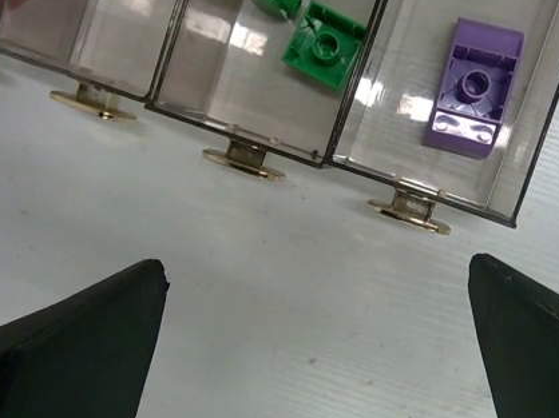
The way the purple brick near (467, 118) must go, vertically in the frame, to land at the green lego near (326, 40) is up.
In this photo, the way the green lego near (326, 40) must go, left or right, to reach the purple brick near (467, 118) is right.
